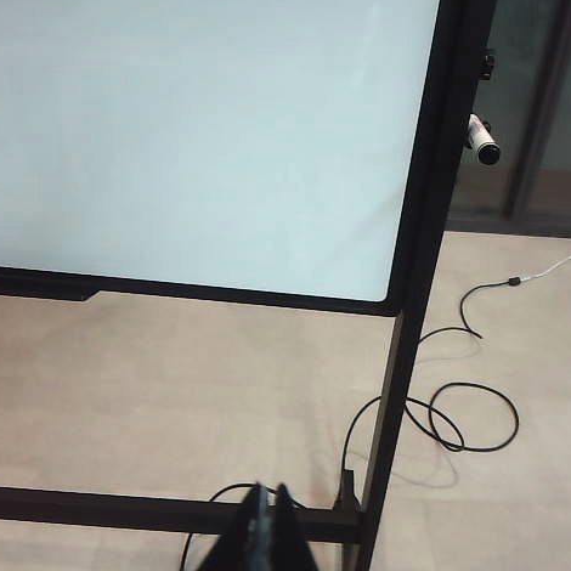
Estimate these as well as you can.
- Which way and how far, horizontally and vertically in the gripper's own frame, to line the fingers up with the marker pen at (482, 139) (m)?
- The sideways and vertical offset from the gripper's axis to the marker pen at (482, 139) is 0.118m right and 0.042m down.
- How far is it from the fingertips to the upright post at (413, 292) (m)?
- Distance is 0.419m.
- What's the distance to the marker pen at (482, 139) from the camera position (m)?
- Roughly 0.400m.
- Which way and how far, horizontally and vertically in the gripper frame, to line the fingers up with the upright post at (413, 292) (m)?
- It's 0.085m right and 0.193m down in the gripper's frame.
